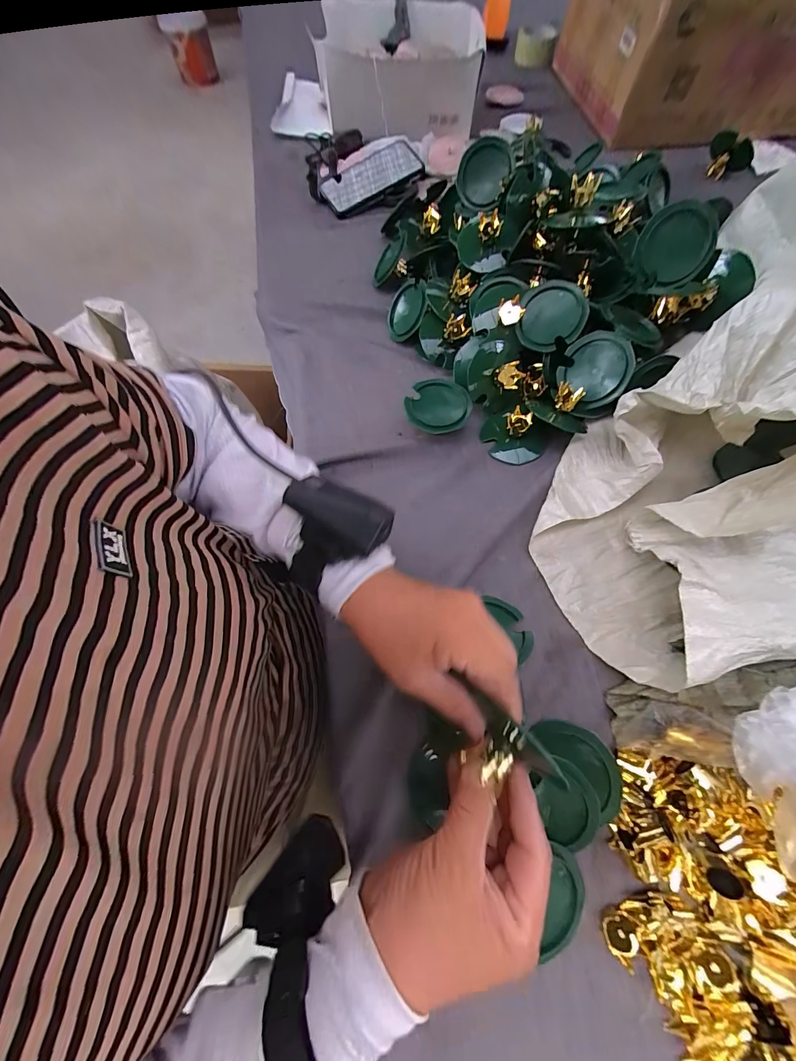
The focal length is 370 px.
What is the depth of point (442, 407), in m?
0.413
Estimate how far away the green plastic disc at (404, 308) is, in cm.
49.2
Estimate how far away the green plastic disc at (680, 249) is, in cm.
38.8
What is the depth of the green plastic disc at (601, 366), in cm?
40.4
